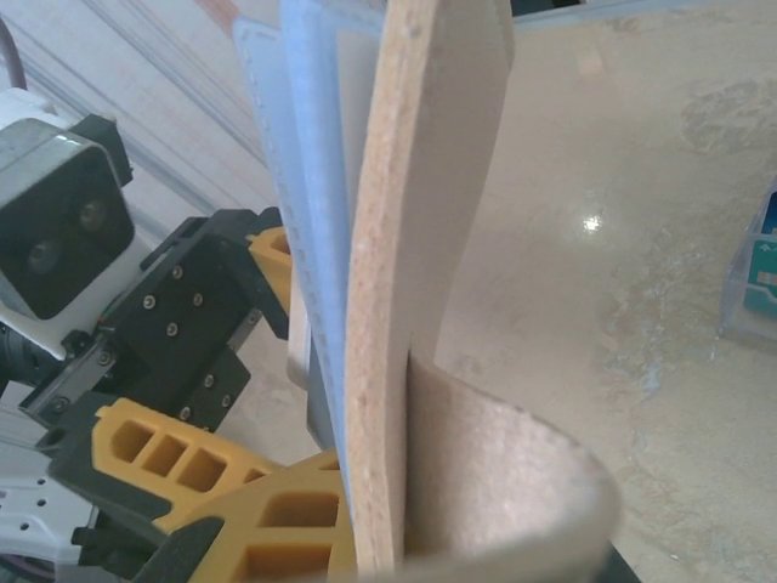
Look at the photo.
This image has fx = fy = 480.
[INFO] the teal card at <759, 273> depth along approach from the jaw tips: 20.7cm
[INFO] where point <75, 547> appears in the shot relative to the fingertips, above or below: below
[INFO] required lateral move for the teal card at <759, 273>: right
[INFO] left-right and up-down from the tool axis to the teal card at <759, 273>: right 23.4cm / down 5.5cm
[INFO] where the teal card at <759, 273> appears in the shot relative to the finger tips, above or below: above
